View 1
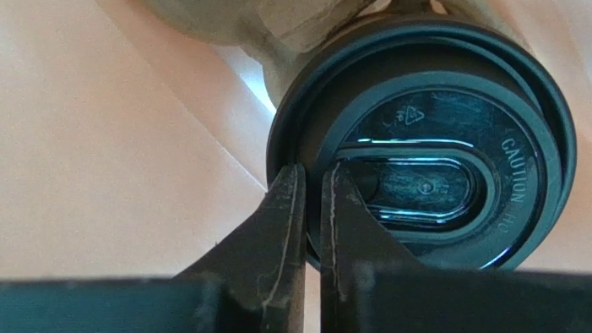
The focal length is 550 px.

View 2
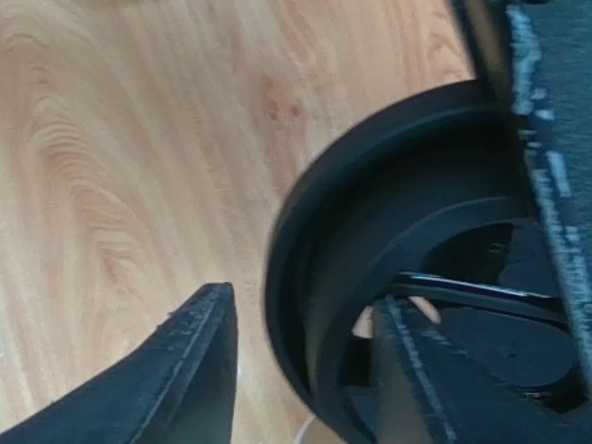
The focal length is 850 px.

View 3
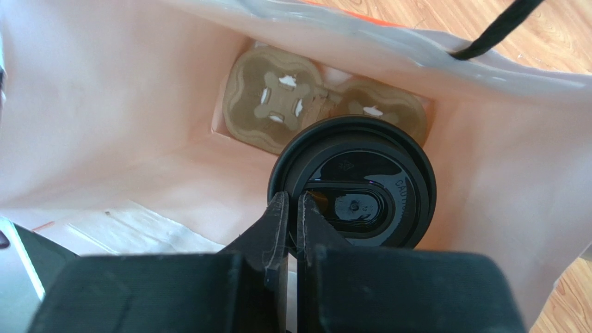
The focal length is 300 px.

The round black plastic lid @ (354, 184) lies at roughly fourteen centimetres from the camera.
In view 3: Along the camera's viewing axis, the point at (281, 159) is fifteen centimetres out.
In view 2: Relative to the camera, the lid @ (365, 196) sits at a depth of fourteen centimetres.
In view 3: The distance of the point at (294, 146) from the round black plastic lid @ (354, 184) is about three centimetres.
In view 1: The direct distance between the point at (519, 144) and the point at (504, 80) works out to two centimetres.
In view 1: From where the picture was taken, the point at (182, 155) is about twenty-seven centimetres away.
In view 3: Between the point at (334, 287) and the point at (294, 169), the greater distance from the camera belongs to the point at (294, 169).
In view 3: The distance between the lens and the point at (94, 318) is three centimetres.
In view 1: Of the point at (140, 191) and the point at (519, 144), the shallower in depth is the point at (519, 144).
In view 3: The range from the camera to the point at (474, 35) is thirty-six centimetres.
